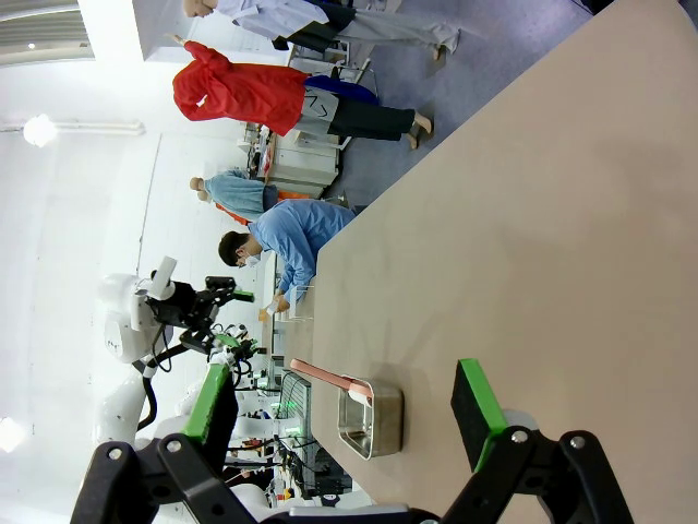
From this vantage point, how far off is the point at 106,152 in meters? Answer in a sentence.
From the viewpoint of this photo, the point at 106,152 is 3.71 metres away.
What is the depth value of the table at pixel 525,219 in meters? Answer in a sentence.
The camera is separated from the table at pixel 525,219 by 0.38 metres.
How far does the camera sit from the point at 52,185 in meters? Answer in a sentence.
The distance from the camera to the point at 52,185 is 3.42 metres.
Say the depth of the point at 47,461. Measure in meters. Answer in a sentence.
The camera sees the point at 47,461 at a depth of 2.97 metres.
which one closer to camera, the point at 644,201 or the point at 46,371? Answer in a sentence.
Comparing the point at 644,201 and the point at 46,371, the smaller distance from the camera belongs to the point at 644,201.
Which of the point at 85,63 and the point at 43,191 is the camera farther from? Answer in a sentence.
Ranking the point at 85,63 and the point at 43,191 by depth, the farther comes out as the point at 43,191.
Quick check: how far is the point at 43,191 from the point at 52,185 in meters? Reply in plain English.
Straight-line distance, the point at 43,191 to the point at 52,185: 0.14 metres.
